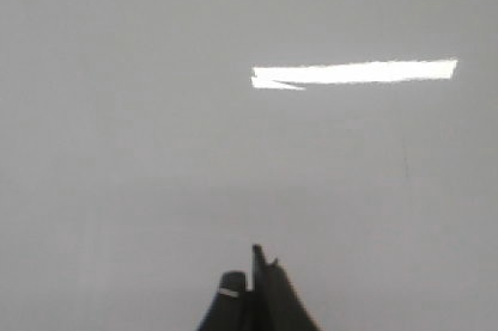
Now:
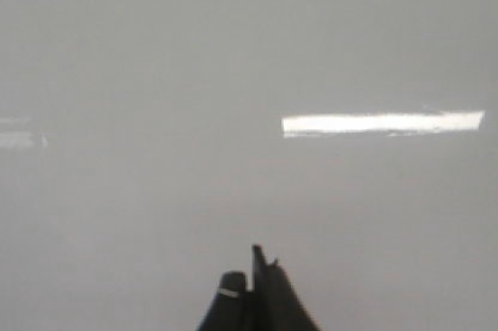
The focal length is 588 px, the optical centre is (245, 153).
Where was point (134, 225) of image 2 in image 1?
[53, 45]
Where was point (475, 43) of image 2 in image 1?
out of view
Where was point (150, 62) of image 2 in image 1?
out of view
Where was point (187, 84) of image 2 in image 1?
out of view
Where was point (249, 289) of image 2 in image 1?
on the gripper
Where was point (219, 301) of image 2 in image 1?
on the gripper
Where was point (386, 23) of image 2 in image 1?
out of view
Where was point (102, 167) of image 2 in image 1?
out of view
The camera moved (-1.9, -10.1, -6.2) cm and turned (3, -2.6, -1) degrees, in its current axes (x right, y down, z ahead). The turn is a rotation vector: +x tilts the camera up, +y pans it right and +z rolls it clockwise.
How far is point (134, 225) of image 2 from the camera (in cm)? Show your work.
Same point in image 1: (53, 45)
Lens distortion: small
Without the rotation = (53, 45) rotated by (-3, 2.6, 1) degrees = (85, 75)
Shift in y = 75 - 225 = -150 px
Pixels from centre = 75 - 153 = -78 px
Depth = (focal length * move down - pixels from centre * move ahead) / shift = (588 * (-10.1) - (-78) * (-6.2)) / (-150) = (-5938.8 - 483.6) / (-150) = -6422.4 / (-150) = 42.8 cm
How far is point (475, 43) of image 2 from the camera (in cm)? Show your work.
Same point in image 1: out of view, so can't triangulate
Estimated depth ≈ 39.5 cm
